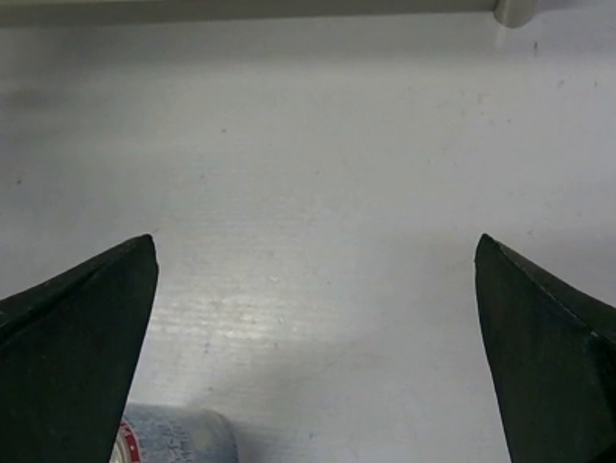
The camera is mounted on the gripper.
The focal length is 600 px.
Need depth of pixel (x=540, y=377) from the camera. Approximately 10.0cm.
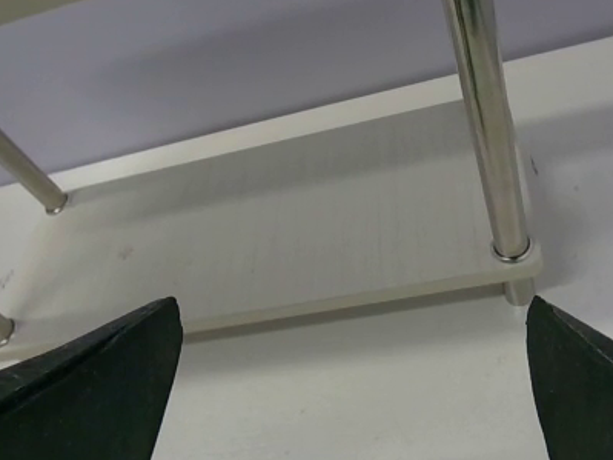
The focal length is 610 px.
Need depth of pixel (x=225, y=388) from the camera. Approximately 53.1cm.
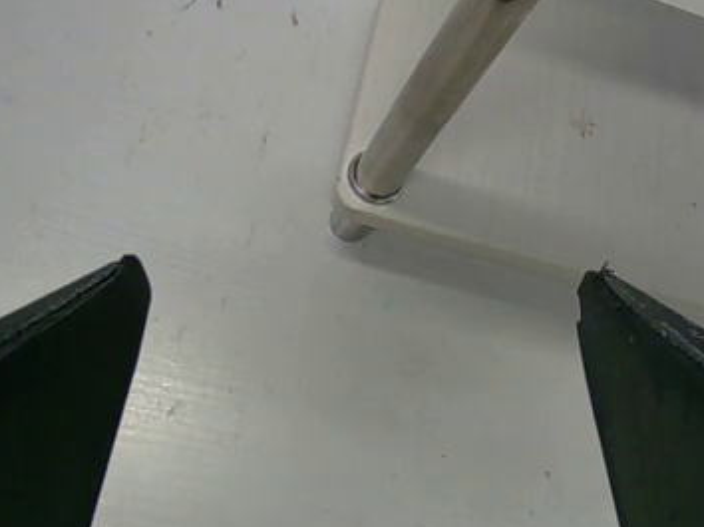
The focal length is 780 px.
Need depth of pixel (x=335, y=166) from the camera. Approximately 46.2cm.
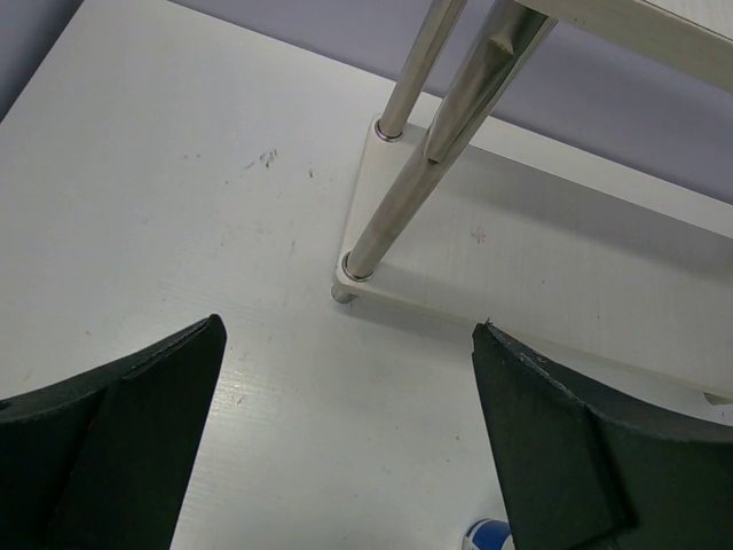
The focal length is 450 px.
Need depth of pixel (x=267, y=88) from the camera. Approximately 51.6cm.
